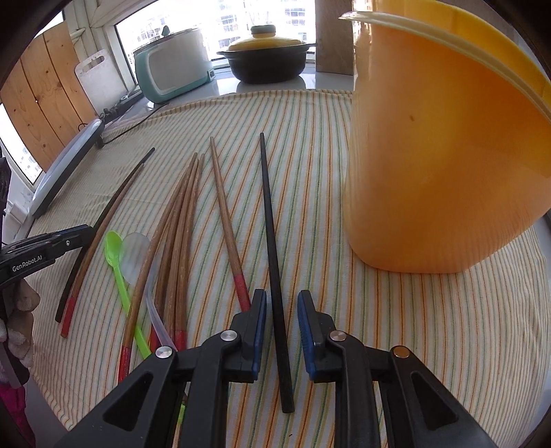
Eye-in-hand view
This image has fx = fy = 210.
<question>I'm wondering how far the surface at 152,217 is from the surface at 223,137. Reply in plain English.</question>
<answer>The actual distance between the surface at 223,137 and the surface at 152,217 is close to 12.0 centimeters.</answer>
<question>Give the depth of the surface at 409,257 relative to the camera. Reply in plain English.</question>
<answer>From the lens, the surface at 409,257 is about 10.1 centimeters away.</answer>
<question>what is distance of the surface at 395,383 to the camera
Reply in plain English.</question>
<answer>In this image, the depth of the surface at 395,383 is roughly 5.0 centimeters.</answer>
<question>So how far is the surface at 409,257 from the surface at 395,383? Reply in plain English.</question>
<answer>distance from the surface at 409,257 to the surface at 395,383 is roughly 7.2 centimeters</answer>
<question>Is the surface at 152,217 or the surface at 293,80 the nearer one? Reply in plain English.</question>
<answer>In the depth comparison of the surface at 152,217 and the surface at 293,80, the closer one is the surface at 152,217.</answer>
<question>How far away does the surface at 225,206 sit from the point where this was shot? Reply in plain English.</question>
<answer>The surface at 225,206 lies at roughly 16.2 centimeters from the camera.</answer>
